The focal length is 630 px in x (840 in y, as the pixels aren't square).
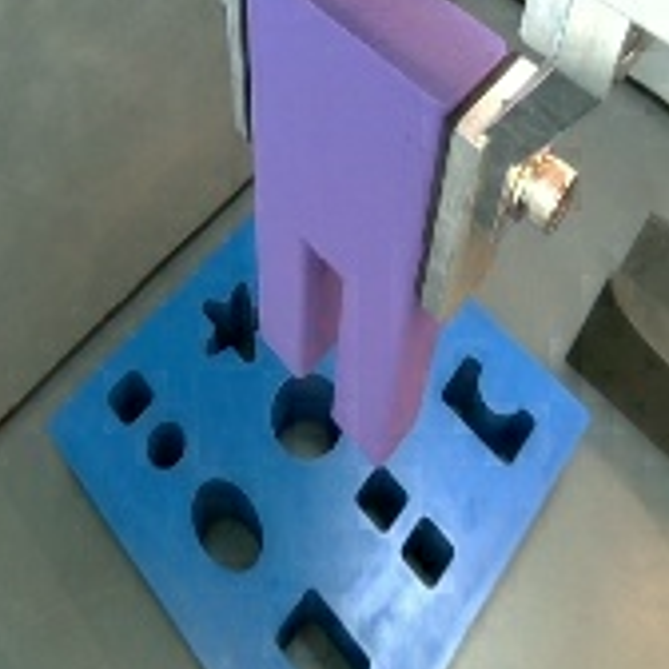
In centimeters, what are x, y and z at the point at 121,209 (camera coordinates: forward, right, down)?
(44.1, -15.3, -6.8)

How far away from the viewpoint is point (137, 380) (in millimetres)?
381

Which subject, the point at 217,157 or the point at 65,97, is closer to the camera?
the point at 65,97

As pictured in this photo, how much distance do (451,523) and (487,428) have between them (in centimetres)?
6.3

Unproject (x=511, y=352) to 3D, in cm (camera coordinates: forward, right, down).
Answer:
(39.4, 11.1, 0.8)

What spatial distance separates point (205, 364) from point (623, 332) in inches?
10.41

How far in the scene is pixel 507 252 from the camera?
48.9cm

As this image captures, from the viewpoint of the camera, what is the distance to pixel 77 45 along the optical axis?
40.7 centimetres

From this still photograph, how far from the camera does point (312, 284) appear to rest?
17.7cm

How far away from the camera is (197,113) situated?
1.535 feet

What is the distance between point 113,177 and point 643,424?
0.388 metres

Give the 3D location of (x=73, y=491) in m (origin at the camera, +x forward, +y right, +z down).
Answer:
(0.396, -0.167, 0.076)

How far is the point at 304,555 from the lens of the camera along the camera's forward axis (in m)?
0.337

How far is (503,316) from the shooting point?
1.527ft

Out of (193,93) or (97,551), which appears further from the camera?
(193,93)

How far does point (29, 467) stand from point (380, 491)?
227 mm

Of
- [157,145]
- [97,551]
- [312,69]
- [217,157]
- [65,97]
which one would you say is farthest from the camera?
[217,157]

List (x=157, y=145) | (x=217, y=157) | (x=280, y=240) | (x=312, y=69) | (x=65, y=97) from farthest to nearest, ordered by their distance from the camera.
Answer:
(x=217, y=157) → (x=157, y=145) → (x=65, y=97) → (x=280, y=240) → (x=312, y=69)

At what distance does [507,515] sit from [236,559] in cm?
16.0

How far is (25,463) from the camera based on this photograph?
0.401 metres

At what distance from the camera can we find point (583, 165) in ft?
1.745

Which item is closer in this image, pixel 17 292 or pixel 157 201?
pixel 17 292

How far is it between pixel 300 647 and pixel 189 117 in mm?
292
